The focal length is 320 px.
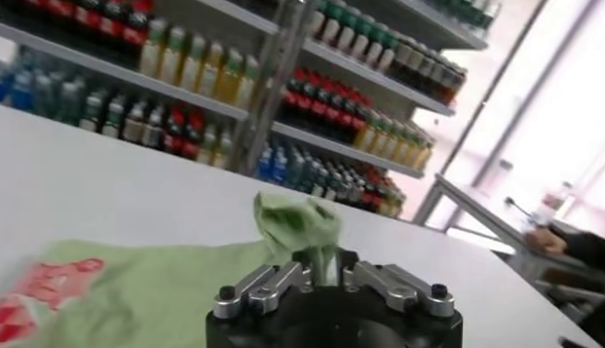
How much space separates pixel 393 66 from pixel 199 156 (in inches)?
37.65

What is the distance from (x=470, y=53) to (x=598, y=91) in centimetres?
123.4

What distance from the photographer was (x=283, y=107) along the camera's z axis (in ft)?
4.52

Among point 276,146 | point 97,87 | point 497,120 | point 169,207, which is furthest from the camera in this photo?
point 497,120

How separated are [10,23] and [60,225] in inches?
42.76

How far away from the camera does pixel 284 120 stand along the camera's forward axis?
1398 mm

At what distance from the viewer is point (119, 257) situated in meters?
0.31

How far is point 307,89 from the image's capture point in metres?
1.38

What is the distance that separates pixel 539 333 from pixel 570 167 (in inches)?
110.23

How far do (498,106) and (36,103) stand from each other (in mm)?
2595

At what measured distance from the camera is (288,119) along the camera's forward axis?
4.630 ft

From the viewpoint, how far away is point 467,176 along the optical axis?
2472 millimetres

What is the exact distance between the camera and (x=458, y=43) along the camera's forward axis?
1.59m

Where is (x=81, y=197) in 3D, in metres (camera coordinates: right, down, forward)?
(-0.254, 0.027, 0.367)

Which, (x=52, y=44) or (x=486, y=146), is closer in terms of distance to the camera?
(x=52, y=44)

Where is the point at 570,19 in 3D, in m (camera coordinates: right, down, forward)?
(1.767, -1.013, 2.082)

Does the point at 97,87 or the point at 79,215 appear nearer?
the point at 79,215

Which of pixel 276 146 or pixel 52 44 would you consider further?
pixel 276 146

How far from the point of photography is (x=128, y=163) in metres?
0.47

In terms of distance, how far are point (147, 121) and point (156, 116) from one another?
38mm

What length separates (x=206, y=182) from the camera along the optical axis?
51.8cm

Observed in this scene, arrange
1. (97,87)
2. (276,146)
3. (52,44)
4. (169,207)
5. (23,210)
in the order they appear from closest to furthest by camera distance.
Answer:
(23,210)
(169,207)
(52,44)
(97,87)
(276,146)

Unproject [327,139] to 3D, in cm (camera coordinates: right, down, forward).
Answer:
(11.5, -15.4, 145.5)
